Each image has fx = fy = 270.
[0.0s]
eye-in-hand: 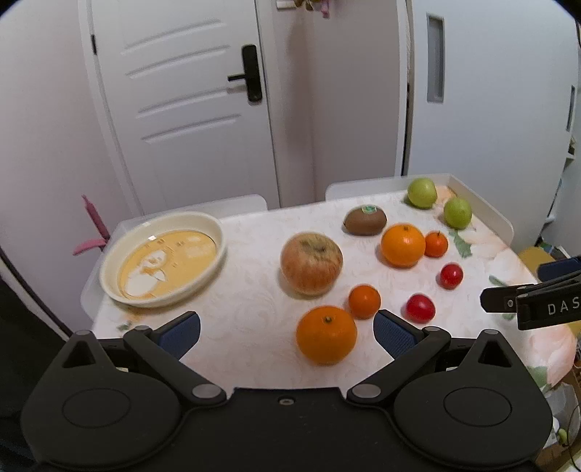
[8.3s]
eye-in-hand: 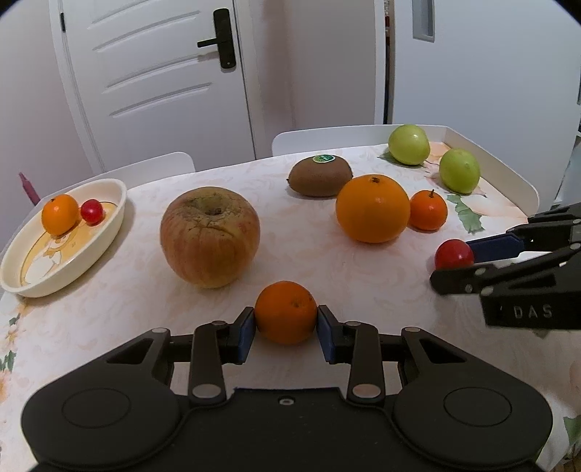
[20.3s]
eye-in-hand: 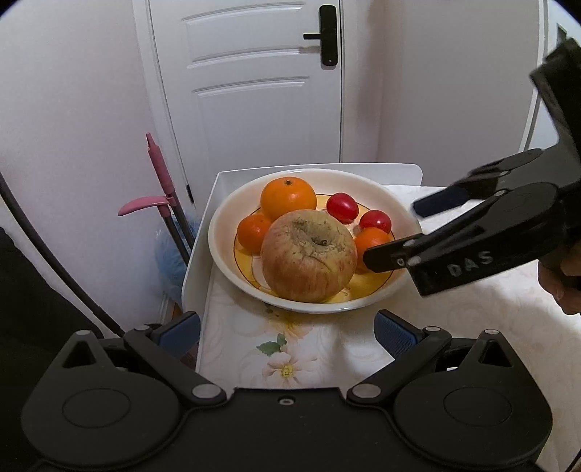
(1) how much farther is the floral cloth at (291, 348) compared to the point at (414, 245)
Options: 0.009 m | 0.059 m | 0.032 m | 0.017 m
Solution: 0.059 m
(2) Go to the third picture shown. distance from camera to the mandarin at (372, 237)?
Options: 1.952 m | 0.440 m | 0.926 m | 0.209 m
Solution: 0.209 m
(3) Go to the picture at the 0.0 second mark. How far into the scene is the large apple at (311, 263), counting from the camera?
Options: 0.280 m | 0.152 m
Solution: 0.280 m
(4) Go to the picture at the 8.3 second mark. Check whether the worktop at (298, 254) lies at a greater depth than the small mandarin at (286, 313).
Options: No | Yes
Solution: Yes
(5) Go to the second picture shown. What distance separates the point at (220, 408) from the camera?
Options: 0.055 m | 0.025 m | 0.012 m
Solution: 0.055 m
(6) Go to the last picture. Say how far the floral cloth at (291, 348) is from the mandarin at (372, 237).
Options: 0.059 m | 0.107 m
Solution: 0.107 m
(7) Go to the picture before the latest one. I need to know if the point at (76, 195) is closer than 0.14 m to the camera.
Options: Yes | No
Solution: No
